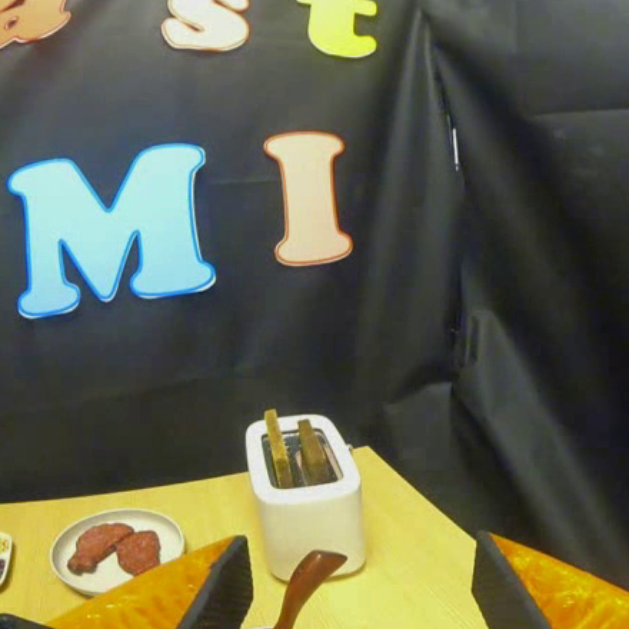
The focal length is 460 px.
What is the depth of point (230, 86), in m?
0.739
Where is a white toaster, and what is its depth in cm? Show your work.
Location: (305, 501)
Endpoints: (256, 499), (360, 487)
Size in pixels = √((360 − 256)² + (499 − 487)²) = 105 px
Actual size ≈ 11.6 cm
Distance from the camera = focal length × actual size / size in pixels = 460 × 11.6 / 105 = 50.8 cm
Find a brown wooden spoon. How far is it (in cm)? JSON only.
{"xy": [289, 621], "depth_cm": 31.4}
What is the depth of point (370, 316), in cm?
104.5
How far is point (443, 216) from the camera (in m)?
1.042
